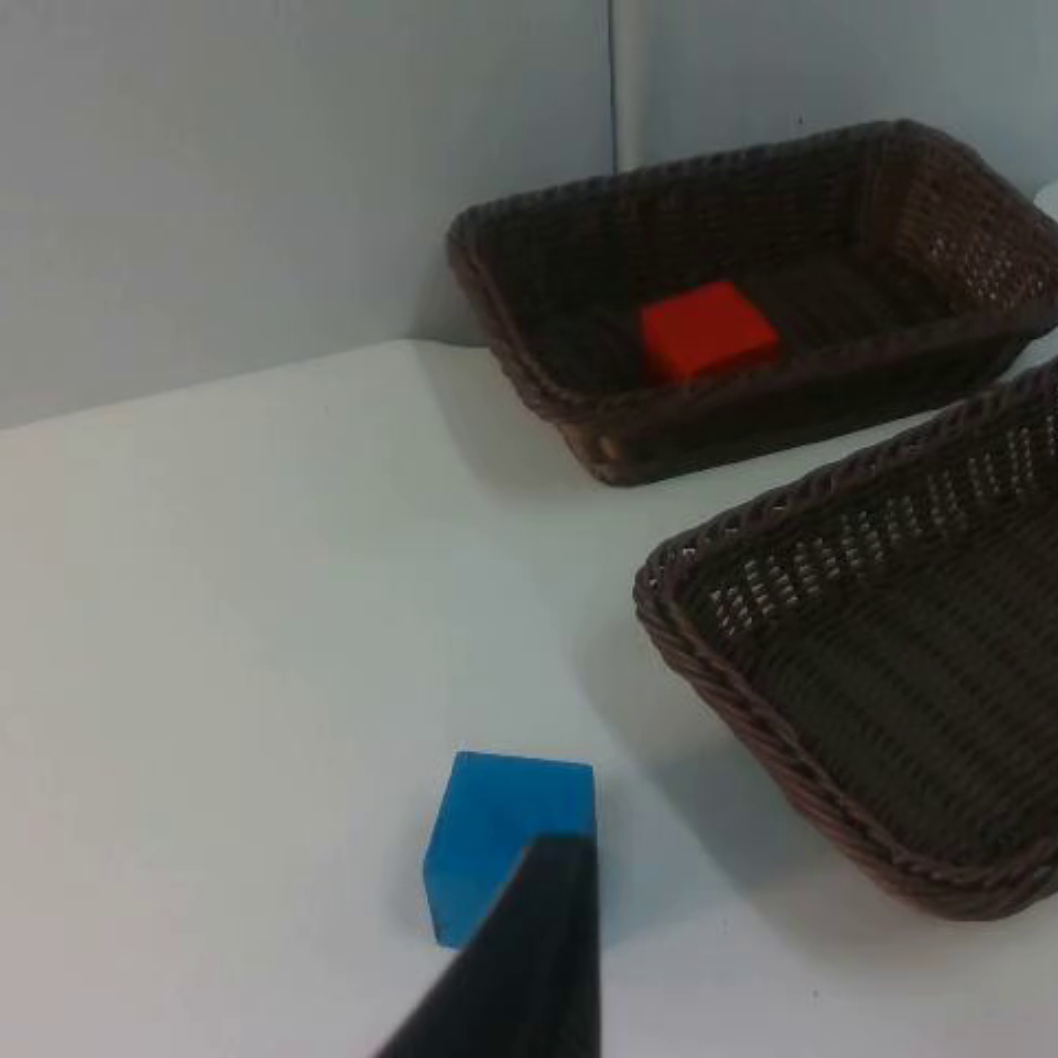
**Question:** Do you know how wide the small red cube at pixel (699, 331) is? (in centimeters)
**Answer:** 5.7 cm

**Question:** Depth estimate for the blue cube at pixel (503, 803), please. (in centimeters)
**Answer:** 45.5 cm

